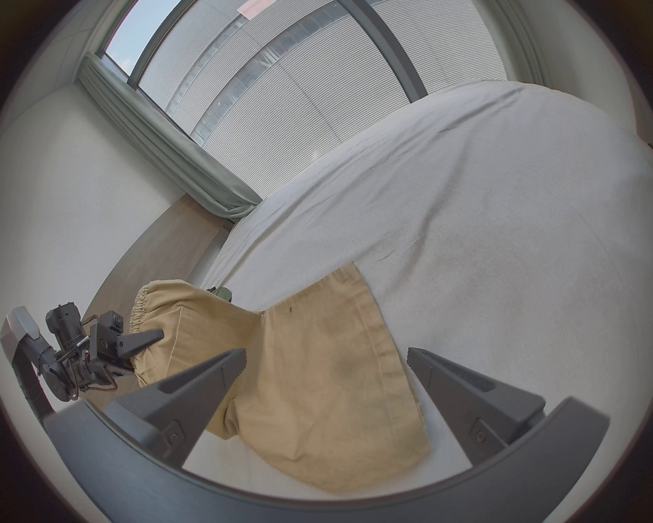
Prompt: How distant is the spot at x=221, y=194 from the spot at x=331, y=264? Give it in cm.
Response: 124.1 centimeters

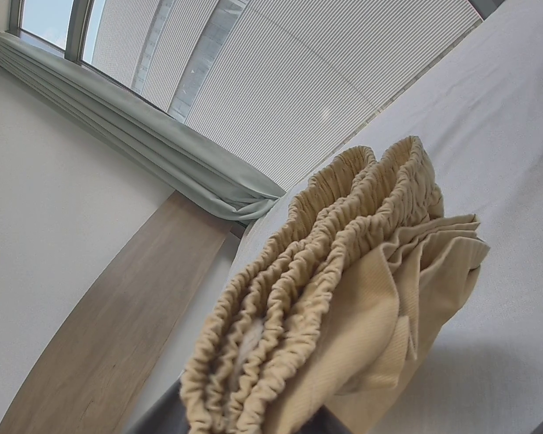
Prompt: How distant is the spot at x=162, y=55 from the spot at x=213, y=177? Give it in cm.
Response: 70.7 centimeters

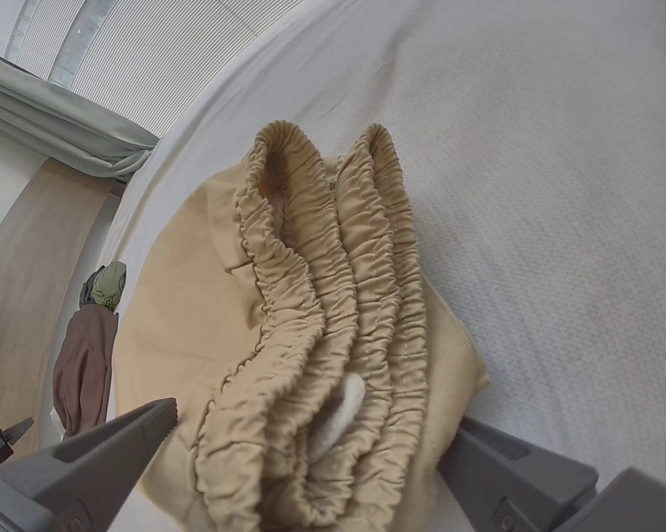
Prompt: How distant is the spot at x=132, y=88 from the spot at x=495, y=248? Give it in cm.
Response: 145.6 centimeters

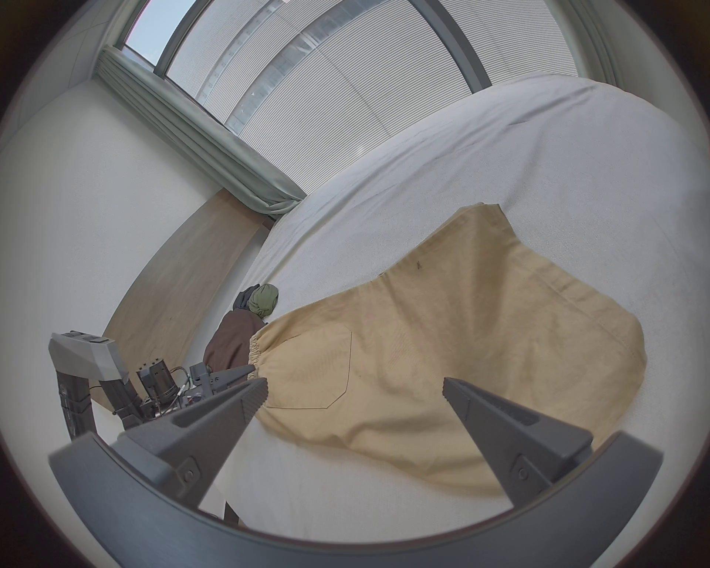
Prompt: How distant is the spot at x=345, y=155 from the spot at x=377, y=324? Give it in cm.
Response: 123.0 centimeters

